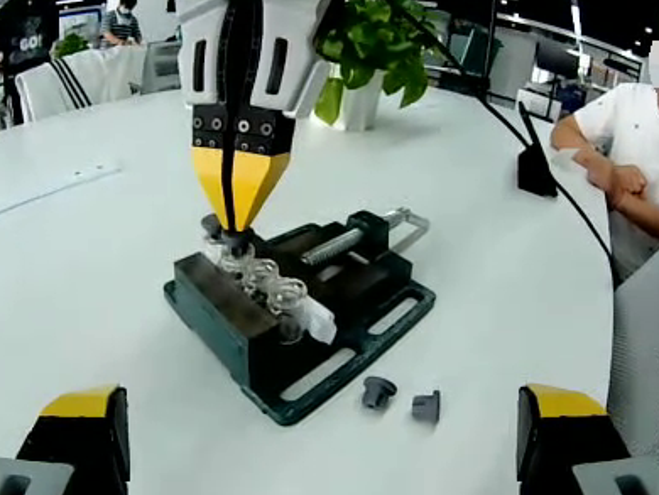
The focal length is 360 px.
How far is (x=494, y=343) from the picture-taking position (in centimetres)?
23.0

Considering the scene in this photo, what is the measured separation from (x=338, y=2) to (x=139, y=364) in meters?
0.223

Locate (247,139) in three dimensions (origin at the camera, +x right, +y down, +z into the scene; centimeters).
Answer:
(-3.9, -5.1, 16.2)

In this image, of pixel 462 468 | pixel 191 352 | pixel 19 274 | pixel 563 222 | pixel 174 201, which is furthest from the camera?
pixel 563 222

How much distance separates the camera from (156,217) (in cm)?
33.1

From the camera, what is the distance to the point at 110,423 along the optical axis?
7.6 cm

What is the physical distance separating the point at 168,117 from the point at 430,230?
0.631 metres

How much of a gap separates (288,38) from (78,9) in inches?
247.81

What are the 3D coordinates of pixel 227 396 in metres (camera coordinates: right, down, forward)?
(-0.055, 0.081, 0.177)

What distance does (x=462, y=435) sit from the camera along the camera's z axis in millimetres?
167

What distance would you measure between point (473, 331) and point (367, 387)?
0.103 m

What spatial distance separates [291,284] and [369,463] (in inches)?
3.98

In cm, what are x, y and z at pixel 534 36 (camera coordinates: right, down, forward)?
(333.1, -333.3, 429.9)

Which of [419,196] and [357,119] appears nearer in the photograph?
[419,196]

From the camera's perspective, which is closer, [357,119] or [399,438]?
[399,438]

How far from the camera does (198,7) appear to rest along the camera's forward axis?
142 mm

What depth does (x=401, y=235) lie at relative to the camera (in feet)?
1.137

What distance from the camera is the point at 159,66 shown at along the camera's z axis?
2.529m

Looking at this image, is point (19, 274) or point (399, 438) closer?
point (399, 438)

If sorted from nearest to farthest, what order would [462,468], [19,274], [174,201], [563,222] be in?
[462,468] → [19,274] → [174,201] → [563,222]

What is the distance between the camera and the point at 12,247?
251mm

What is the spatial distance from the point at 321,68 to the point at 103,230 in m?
0.272

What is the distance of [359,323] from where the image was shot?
0.752ft
